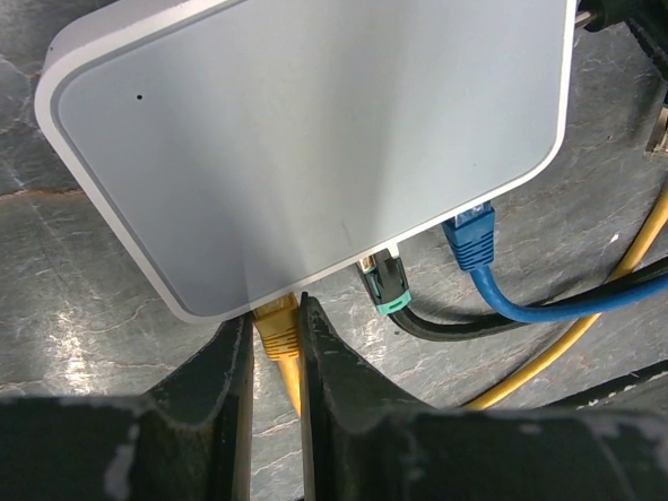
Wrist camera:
Input: i need the depth for the surface at [424, 103]
Roughly is fine.
Output: 103 mm.
Input: Check whether the distance from the camera to the surface at [349, 132] exceeds 230 mm. True or false?
Output: False.
Input: Depth to the surface at [119, 173], please. Roughly is fine.
Output: 87 mm.
Input: Tell me the distance from the viewpoint to the surface at [579, 387]. Roughly is fine.
Output: 313 mm.
